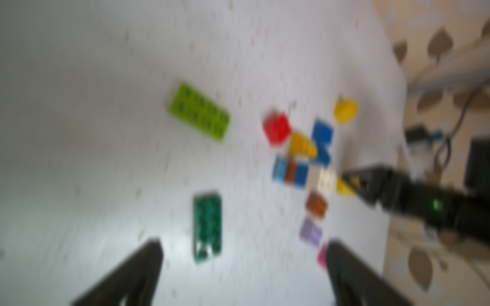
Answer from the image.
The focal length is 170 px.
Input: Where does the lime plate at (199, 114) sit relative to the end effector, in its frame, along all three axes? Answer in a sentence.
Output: The lime plate at (199, 114) is 47 millimeters to the left, 41 millimeters up and 117 millimeters forward.
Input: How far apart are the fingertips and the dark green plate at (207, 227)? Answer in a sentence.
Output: It's 108 millimeters.
